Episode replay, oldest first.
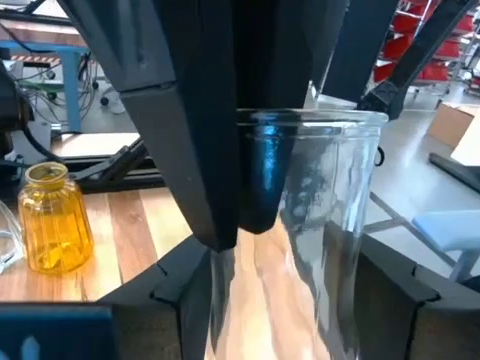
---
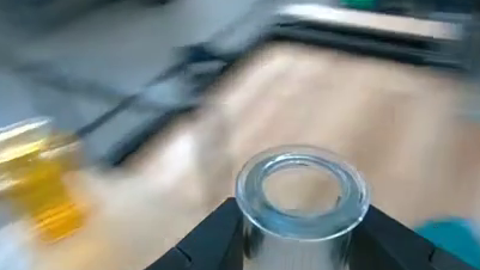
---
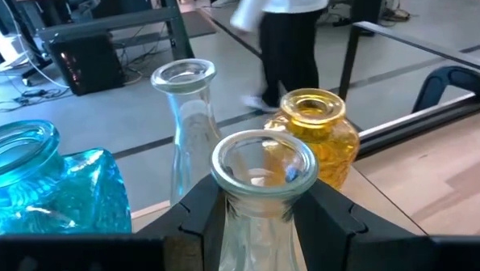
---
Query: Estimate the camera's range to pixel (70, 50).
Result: 233.2 cm
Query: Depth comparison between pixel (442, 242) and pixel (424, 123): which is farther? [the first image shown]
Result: pixel (424, 123)
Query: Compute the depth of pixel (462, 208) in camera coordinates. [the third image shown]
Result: 27.2 cm
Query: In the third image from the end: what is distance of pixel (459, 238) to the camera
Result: 61.6 cm
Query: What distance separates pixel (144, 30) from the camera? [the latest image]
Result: 309.3 cm
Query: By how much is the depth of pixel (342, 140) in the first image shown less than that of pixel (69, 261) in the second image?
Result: 27.6 cm
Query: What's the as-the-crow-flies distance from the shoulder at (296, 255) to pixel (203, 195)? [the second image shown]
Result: 37.3 cm
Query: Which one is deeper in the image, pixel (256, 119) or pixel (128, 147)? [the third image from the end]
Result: pixel (128, 147)
